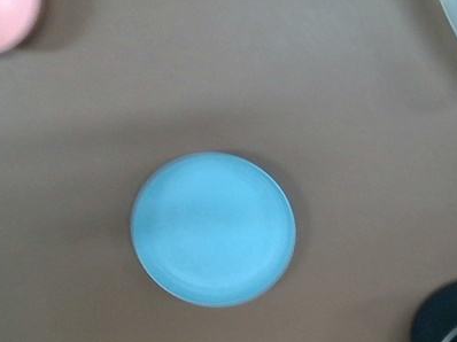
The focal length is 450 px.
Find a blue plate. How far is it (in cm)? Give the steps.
Pixel: (212, 231)
Edges: (131, 229), (294, 229)
Span in the image = 294 - 131 = 163 px
True span: about 20.4 cm
Depth = focal length * true span / span in the image = 450 * 20.4 / 163 = 56.3 cm
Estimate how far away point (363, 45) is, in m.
0.500
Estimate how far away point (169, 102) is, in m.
0.527
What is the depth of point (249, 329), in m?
0.613
